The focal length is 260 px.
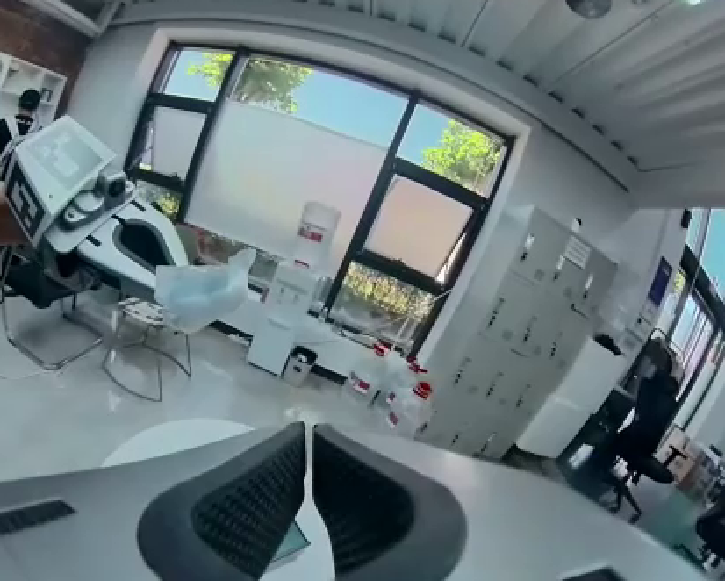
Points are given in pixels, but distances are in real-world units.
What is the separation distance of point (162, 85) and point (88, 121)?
1.074 m

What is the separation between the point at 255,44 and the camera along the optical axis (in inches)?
80.21

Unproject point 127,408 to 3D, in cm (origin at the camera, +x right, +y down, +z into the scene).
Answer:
(-135.6, 72.0, 111.1)

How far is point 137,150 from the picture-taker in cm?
225.7

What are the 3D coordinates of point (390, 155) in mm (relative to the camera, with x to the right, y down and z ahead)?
(302, -1293, 2426)

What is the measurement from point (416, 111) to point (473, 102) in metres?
0.551

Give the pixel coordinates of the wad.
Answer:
(202, 290)

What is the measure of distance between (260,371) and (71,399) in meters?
1.447

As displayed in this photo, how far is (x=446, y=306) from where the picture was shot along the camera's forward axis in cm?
262.5

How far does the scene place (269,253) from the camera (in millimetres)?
2606

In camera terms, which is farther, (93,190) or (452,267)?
(452,267)

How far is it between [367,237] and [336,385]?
4.814 ft

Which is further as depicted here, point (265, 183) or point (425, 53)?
point (265, 183)

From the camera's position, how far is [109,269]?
0.162 m

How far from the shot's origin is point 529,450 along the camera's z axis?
7.087ft

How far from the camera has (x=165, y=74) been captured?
83.16 inches

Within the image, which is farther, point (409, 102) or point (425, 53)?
point (409, 102)

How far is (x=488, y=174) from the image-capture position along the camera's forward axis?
255.5 centimetres
